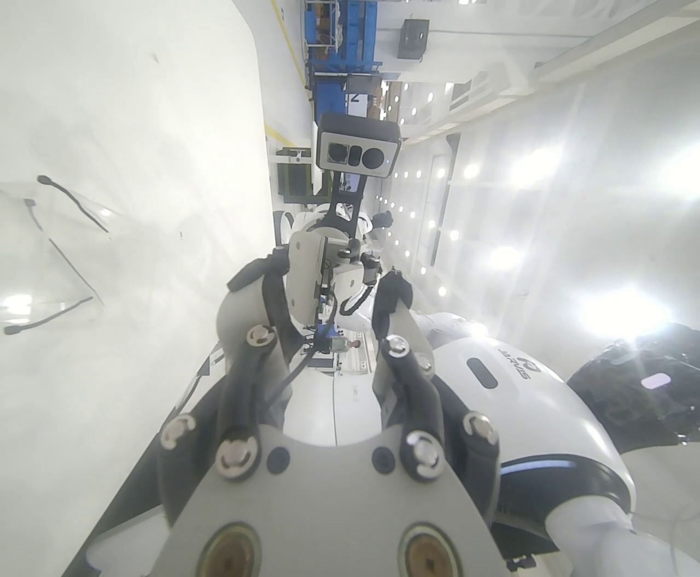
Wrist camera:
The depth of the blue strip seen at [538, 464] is 12.8 in.
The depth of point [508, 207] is 174.9 in.
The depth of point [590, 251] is 132.6 in.
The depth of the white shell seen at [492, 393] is 15.2 in.
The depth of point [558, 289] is 147.3 in.
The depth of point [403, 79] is 180.6 in.
